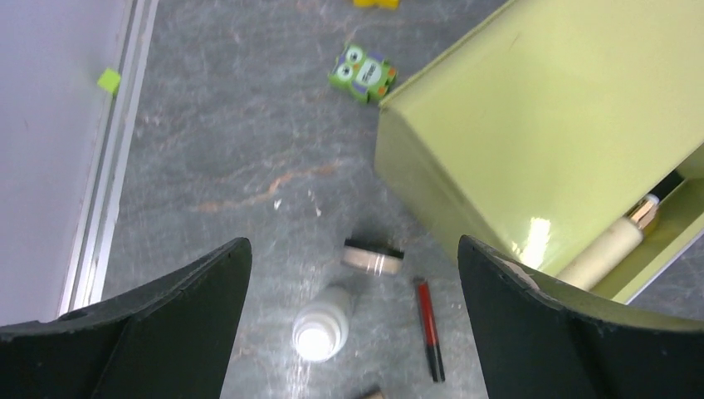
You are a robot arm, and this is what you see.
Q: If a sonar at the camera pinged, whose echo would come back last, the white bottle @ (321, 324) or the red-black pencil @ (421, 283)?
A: the red-black pencil
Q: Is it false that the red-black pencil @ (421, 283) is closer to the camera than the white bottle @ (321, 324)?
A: yes
